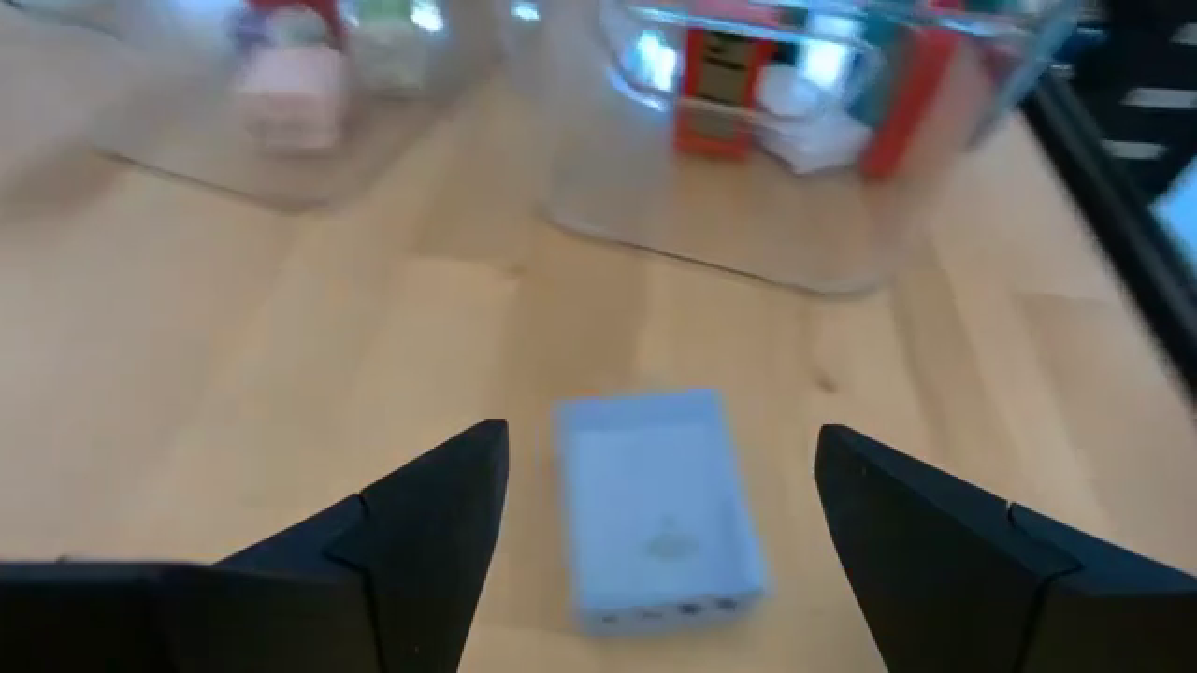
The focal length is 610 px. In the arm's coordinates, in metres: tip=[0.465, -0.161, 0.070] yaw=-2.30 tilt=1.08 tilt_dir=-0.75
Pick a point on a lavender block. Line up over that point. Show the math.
Lavender block: at (659, 515)
Spot straight below the gripper: (641, 549)
Gap right in the image ≈ 0.005 m
Gap up in the image ≈ 0.008 m
Image right, in the arm's axes = (cos(yaw), sin(yaw)) = (cos(-2.30), sin(-2.30)) = (-0.666, -0.746)
Image up, in the arm's axes = (-sin(yaw), cos(yaw)) = (0.746, -0.666)
Move = gap right · image right + gap up · image up = 0.005 · (-0.666, -0.746) + 0.008 · (0.746, -0.666) = (0.003, -0.009) m
New position = tip + move = (0.465, -0.161) + (0.003, -0.009) = (0.468, -0.170) m
Length of the move = √(0.003² + (-0.009)²) = 0.009 m
Lined up already (within 0.02 m)? 0.009 < 0.02, so yes
